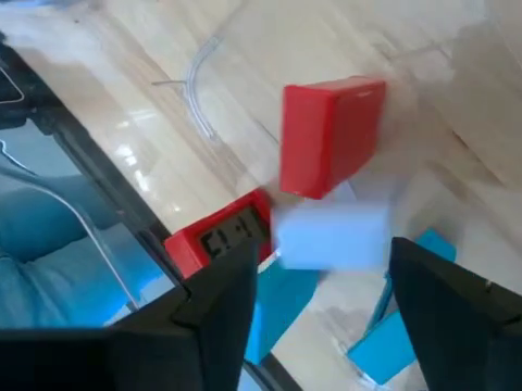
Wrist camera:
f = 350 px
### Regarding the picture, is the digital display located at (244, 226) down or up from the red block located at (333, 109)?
down

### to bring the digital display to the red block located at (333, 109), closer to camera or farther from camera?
closer

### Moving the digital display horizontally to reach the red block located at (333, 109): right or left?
right

